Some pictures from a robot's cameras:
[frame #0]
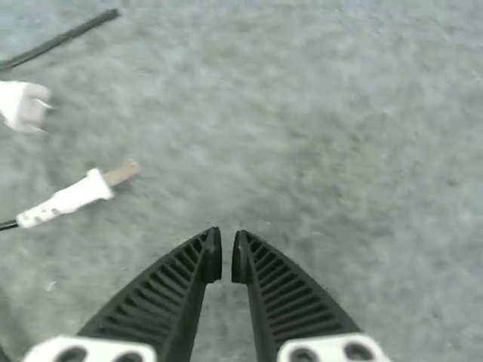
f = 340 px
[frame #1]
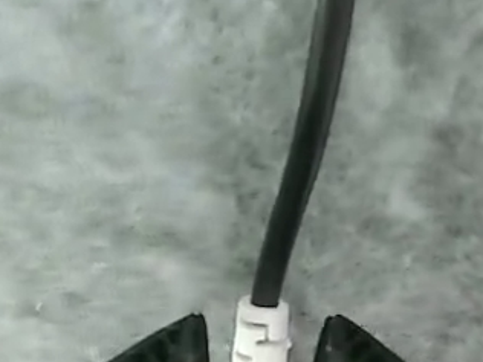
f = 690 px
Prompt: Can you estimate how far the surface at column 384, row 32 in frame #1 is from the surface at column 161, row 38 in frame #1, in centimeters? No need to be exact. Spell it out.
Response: four centimetres

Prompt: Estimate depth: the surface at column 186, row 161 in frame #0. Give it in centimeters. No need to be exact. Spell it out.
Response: eighteen centimetres

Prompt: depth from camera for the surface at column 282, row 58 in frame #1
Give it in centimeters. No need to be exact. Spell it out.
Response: twelve centimetres

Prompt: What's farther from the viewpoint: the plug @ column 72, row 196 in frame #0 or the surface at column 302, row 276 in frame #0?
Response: the plug @ column 72, row 196 in frame #0

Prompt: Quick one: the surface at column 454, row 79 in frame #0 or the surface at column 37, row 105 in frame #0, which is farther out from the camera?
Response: the surface at column 454, row 79 in frame #0

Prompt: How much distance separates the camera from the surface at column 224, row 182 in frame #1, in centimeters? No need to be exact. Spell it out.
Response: thirteen centimetres

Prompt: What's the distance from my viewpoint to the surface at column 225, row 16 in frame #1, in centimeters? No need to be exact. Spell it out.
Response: twelve centimetres

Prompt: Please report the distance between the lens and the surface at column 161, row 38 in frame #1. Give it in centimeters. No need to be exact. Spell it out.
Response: twelve centimetres

